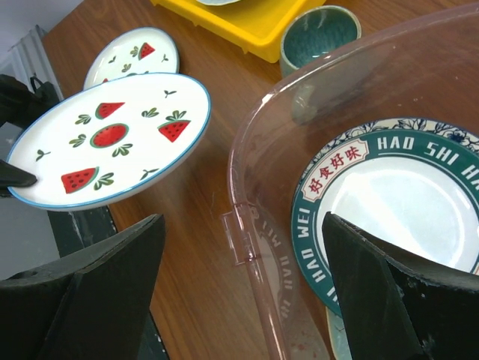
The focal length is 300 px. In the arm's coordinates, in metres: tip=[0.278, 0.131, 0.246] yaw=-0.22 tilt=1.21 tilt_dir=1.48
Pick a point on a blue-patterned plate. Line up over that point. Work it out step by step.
Blue-patterned plate: pixel (404, 202)
Where the gripper would land: (297, 250)
Offset right in the image ≈ 0.110 m
Offset up in the image ≈ 0.045 m
Image right, in the arm's axes = (cos(yaw), sin(yaw)) = (cos(-0.22), sin(-0.22)) = (0.976, -0.218)
Image up, in the arm's axes = (-sin(yaw), cos(yaw)) = (0.218, 0.976)
Move = offset right × image right + offset up × image up = 0.110 × (0.976, -0.218) + 0.045 × (0.218, 0.976) = (0.117, 0.020) m
Goal = tip + move = (0.278, 0.131) + (0.117, 0.020) = (0.395, 0.151) m
Distance to move = √(0.117² + 0.020²) = 0.119 m
Lined up before the move (within 0.02 m)? 0.119 ≥ 0.02, so no
